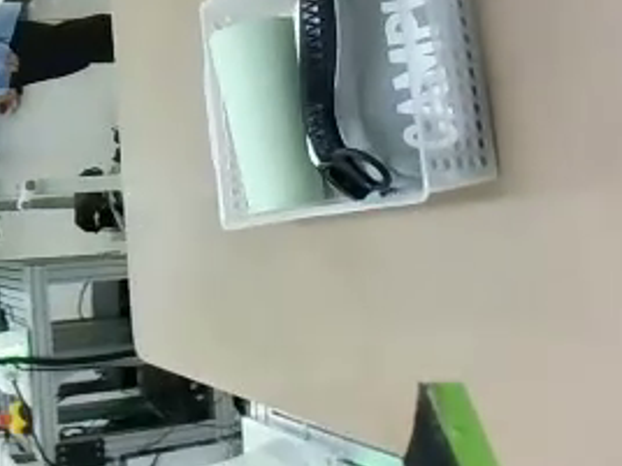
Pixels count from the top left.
The spot at pixel (465, 202) closer than the spot at pixel (152, 207)? (Y/N)
Answer:
Y.
Estimate the distance from the camera to the spot at pixel (514, 351). Give it in centimeters.
Answer:
56.0 cm.
Tell me which of the spot at pixel (595, 209) and the spot at pixel (73, 457) is more distant from the lens.
Answer:
The spot at pixel (73, 457).
Find the distance between the spot at pixel (458, 121) and the camera. Give it in centimeters.
Answer:
54.3 cm.
Depth of the spot at pixel (430, 156) from the viewer in centimeters?
Answer:
52.5 cm.
